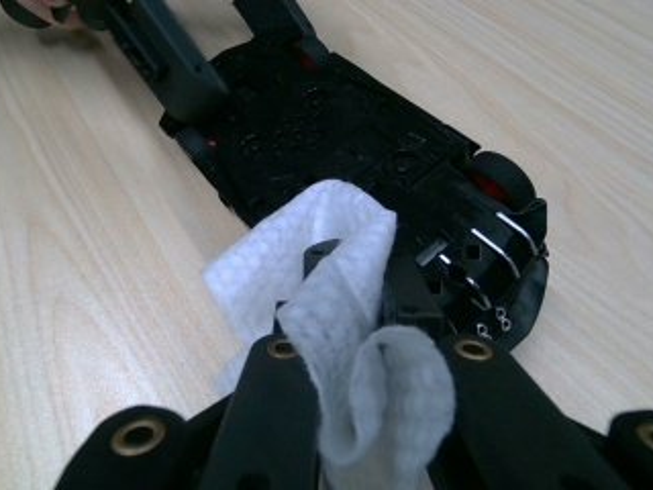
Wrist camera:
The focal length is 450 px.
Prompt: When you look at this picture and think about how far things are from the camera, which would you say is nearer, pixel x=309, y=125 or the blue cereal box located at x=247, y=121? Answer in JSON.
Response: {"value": null}

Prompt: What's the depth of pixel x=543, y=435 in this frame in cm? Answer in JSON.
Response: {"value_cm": 5.3}

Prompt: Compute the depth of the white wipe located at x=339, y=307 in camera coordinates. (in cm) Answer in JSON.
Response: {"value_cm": 7.8}

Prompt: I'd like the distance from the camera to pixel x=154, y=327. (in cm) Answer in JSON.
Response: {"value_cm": 14.4}

